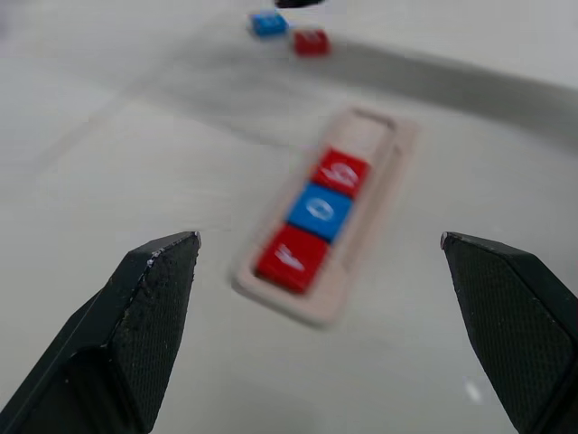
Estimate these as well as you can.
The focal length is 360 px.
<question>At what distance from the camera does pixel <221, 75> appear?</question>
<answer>~29.0cm</answer>
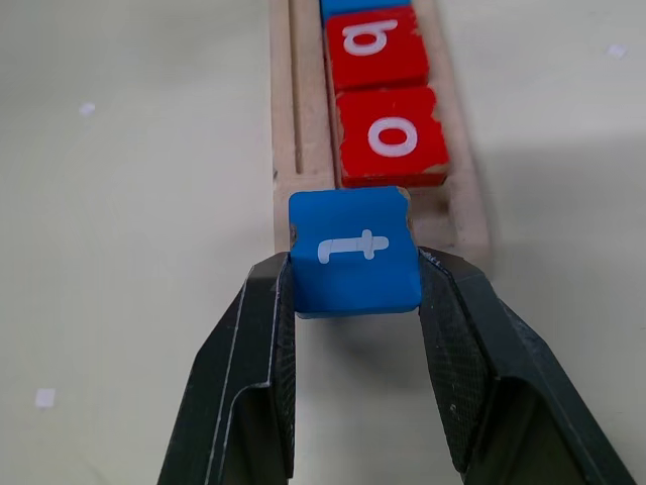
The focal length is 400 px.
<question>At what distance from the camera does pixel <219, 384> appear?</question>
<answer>~5.9cm</answer>
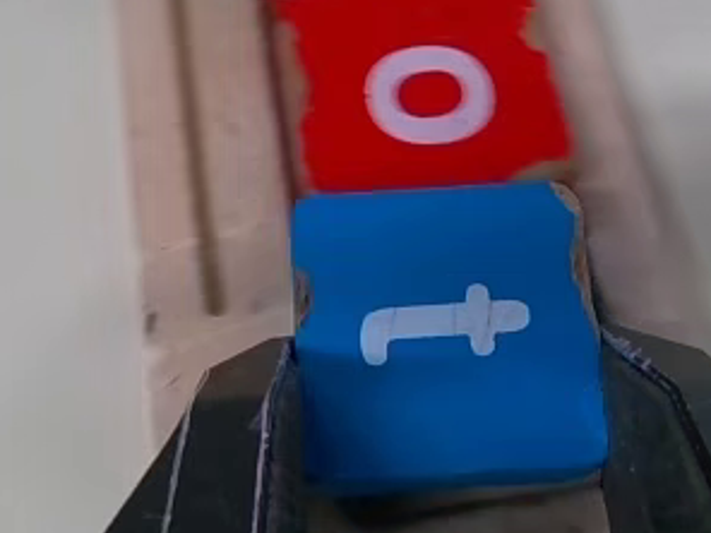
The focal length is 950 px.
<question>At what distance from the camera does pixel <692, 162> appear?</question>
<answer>~11.9cm</answer>
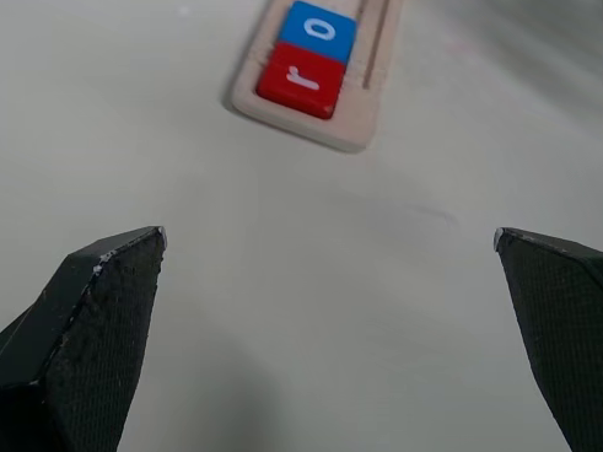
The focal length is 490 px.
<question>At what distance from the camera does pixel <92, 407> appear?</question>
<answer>~6.8cm</answer>
